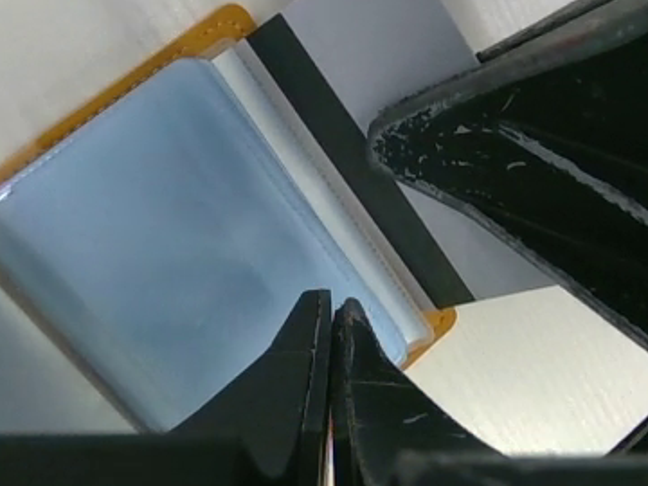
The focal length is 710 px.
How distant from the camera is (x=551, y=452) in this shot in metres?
0.221

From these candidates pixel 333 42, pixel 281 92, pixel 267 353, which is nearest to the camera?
pixel 267 353

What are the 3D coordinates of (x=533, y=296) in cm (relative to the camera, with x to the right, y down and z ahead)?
(6.3, 1.6, 21.2)

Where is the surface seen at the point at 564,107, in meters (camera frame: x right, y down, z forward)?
(0.042, -0.024, 0.122)

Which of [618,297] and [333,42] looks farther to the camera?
[333,42]

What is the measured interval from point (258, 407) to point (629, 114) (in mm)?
77

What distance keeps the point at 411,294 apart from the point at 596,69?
0.300 feet

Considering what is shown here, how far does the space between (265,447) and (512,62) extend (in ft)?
0.269

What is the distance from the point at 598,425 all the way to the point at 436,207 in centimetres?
11.1

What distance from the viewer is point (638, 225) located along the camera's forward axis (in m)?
0.124

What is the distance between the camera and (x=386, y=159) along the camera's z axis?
0.513 ft

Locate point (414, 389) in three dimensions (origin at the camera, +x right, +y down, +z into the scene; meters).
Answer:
(0.012, 0.020, 0.095)

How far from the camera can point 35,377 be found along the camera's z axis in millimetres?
162

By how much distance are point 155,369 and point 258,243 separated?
39 mm

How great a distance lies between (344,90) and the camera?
159 mm

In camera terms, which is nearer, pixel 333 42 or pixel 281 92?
pixel 333 42

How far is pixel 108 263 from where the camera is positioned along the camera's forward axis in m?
0.164

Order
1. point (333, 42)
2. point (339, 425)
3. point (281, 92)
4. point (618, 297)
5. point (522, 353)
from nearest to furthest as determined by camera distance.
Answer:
point (339, 425), point (618, 297), point (333, 42), point (281, 92), point (522, 353)

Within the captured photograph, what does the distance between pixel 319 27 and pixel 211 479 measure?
132mm

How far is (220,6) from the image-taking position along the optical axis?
16.7cm

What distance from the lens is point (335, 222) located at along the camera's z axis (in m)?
0.183

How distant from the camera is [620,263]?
0.430 feet

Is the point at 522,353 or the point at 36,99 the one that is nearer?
the point at 36,99
